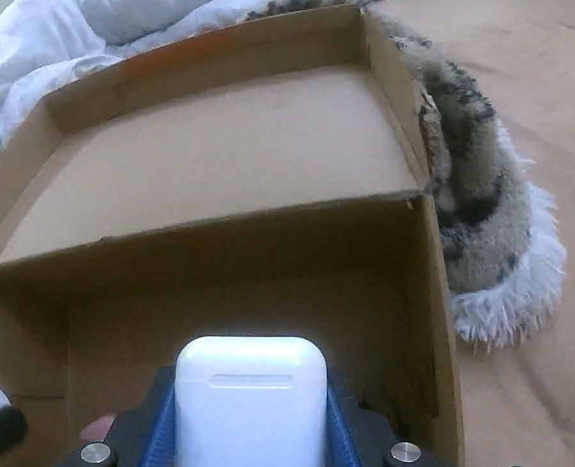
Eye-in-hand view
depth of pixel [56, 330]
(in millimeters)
The camera sees pixel [56, 330] at a depth of 277 mm.
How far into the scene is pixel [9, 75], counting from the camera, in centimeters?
Measured from the camera, pixel [9, 75] is 46.1 cm away.
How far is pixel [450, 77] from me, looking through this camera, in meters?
Pixel [450, 77] appears at a camera distance of 0.272 m.
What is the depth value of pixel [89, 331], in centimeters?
Pixel [89, 331] has a depth from the camera of 28.5 cm.
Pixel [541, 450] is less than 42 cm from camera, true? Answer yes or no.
yes
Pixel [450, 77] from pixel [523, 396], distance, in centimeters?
The actual distance between pixel [450, 77] and pixel [523, 396] is close to 23.7 cm.
